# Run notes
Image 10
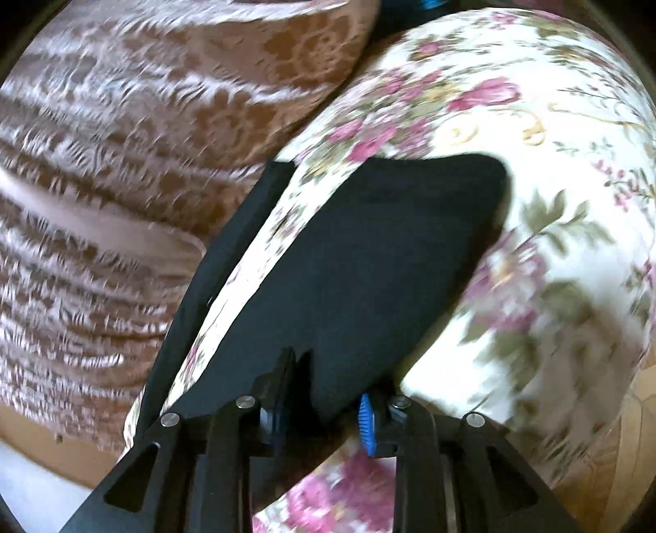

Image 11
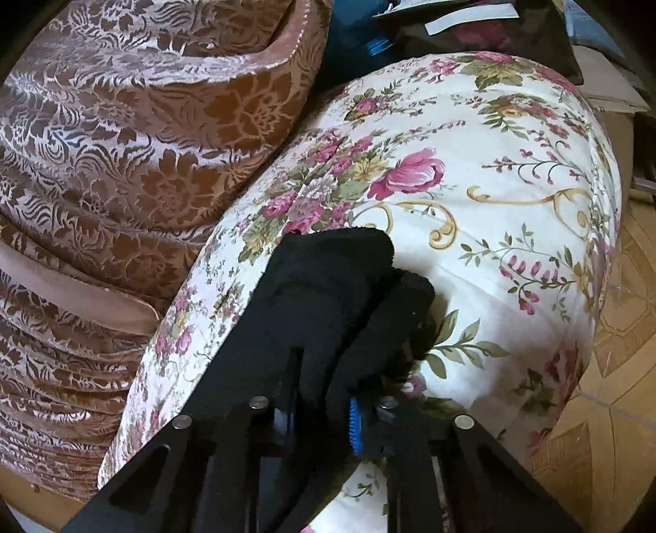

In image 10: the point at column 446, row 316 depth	91mm
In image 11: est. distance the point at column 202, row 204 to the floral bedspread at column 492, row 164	540mm
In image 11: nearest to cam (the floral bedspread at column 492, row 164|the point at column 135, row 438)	The floral bedspread at column 492, row 164
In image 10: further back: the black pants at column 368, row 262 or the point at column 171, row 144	The point at column 171, row 144
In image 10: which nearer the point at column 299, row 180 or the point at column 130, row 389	The point at column 299, row 180
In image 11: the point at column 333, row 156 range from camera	309mm
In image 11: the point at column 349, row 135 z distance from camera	306mm
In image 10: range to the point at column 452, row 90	155mm
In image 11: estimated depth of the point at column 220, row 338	267mm
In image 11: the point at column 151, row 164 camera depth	359mm
